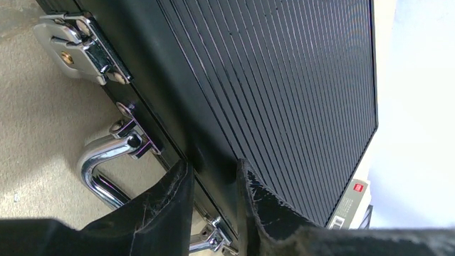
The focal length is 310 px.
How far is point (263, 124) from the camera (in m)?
0.162
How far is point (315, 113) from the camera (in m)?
0.208
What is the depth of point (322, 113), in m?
0.215
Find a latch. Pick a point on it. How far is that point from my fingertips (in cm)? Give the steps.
Where the fingertips would meet: pixel (214, 165), depth ≈ 14.8 cm
Latch: pixel (76, 46), depth ≈ 10.3 cm
Ahead = object depth - fingertip depth = 10.3 - 14.8 = -4.5 cm
Right of the fingertips ≈ -4.5 cm
Down from the fingertips ≈ -4.8 cm
Total distance = √(ahead² + right² + down²) = √((-4.5)² + (-4.5)² + (-4.8)²) = 8.0 cm
